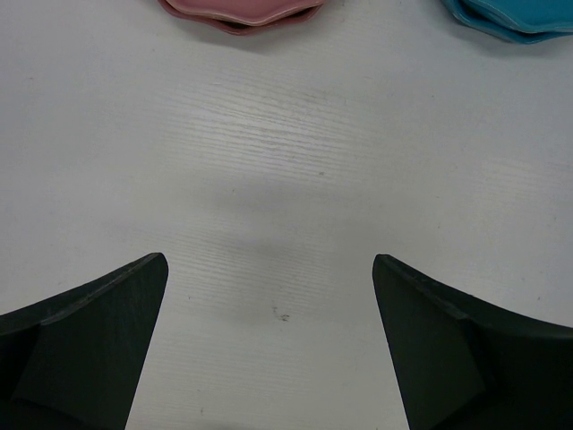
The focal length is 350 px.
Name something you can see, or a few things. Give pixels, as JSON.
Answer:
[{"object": "pink plate", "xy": [242, 11]}]

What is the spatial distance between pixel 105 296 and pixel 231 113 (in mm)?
215

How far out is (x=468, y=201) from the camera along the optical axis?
0.299 meters

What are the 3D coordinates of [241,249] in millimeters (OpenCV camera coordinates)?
(-35, 24, 299)

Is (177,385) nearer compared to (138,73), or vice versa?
(138,73)

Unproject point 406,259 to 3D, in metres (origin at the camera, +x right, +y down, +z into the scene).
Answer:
(0.107, 0.033, 0.304)

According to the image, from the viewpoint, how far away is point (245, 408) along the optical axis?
319mm

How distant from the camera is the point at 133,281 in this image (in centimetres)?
11.7

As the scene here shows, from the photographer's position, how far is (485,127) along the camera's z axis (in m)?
0.291

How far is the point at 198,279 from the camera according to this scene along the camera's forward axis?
11.86 inches

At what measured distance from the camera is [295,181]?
29.2 cm

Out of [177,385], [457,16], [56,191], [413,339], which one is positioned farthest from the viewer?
[177,385]

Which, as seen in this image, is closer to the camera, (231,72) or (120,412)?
(120,412)

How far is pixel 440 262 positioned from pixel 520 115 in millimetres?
141

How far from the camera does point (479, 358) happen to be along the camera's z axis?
2.80 inches

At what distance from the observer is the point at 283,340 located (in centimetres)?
31.1

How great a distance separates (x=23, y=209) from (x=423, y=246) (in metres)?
0.341

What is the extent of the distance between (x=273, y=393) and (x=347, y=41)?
310 millimetres
